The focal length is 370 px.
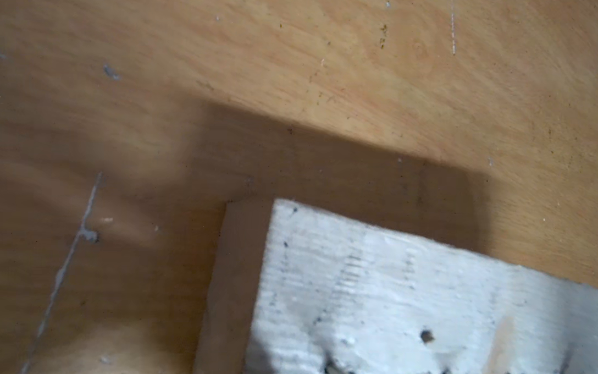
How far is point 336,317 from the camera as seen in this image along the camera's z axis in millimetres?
103

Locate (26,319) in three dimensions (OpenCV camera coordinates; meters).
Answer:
(-0.072, 0.033, 0.087)

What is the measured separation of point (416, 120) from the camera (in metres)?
0.201

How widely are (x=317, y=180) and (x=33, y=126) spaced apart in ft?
0.341

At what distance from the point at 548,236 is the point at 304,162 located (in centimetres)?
24.9

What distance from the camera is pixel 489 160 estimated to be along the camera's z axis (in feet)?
0.831

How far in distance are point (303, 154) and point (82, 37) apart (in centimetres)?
8.7

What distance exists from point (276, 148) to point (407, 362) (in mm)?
80

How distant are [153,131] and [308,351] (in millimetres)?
74

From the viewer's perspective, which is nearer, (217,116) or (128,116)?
(128,116)

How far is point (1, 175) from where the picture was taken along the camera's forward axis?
8.3cm

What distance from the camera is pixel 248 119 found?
0.134 meters

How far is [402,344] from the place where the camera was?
0.386 feet

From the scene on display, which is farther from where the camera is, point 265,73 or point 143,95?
point 265,73

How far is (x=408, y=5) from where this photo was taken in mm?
197

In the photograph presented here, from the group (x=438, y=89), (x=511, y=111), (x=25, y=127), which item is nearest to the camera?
(x=25, y=127)

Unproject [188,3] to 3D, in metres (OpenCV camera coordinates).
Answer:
(-0.037, -0.056, 0.118)

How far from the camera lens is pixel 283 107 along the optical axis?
145mm

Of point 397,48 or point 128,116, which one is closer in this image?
point 128,116

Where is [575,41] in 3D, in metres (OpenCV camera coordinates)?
(0.222, -0.112, 0.348)

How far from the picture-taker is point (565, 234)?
337 millimetres

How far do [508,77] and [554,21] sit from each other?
3.63 inches

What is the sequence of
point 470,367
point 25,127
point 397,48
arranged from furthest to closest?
point 397,48 > point 470,367 > point 25,127
